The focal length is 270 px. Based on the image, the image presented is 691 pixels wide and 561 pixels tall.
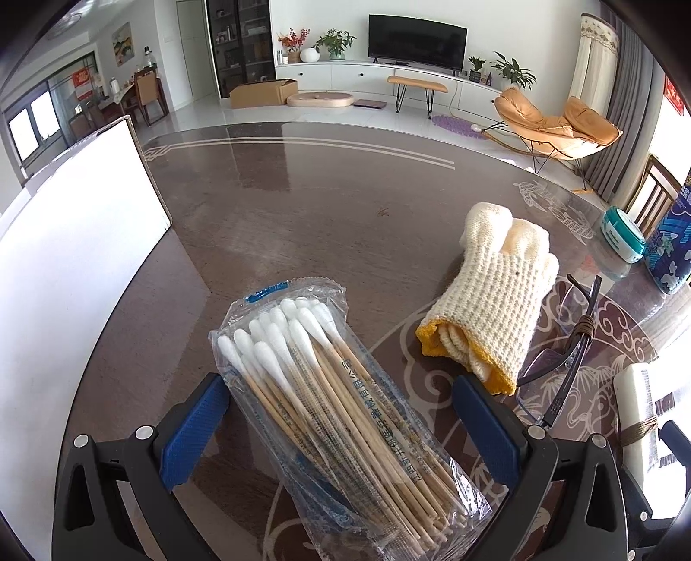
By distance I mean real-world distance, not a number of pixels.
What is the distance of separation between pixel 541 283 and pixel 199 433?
152mm

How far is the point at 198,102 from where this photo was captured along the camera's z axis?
2.63 metres

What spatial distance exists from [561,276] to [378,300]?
140 mm

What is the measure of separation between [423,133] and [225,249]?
6.155 ft

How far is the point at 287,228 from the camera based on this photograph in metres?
0.16

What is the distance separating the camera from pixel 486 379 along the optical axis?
94 mm

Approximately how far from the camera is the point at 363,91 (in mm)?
1930

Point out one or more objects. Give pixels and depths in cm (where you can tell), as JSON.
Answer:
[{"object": "white-walled cardboard container", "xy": [74, 276]}, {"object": "dark brown patterned glass tabletop", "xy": [302, 207]}, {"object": "yellow cuff", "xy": [430, 339], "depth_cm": 10.6}]

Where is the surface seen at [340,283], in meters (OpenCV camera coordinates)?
(0.001, -0.008, 0.135)

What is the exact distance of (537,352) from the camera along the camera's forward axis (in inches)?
4.33

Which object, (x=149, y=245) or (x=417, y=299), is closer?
(x=417, y=299)

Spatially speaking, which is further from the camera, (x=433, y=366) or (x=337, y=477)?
(x=433, y=366)

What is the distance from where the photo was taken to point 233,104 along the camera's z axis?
6.560ft

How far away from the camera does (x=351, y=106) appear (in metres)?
1.86

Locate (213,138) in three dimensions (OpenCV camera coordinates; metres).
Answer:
(-0.162, -0.208, 0.272)

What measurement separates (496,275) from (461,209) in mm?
98

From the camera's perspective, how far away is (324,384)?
0.272 feet
